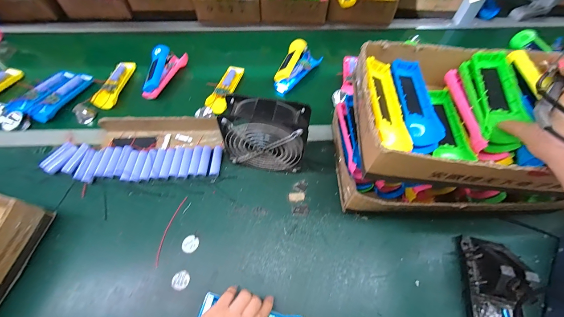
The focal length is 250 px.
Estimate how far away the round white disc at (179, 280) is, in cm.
40.4
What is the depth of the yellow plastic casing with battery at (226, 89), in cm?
62.7
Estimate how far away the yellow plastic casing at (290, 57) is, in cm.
66.2
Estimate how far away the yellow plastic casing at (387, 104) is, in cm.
34.9
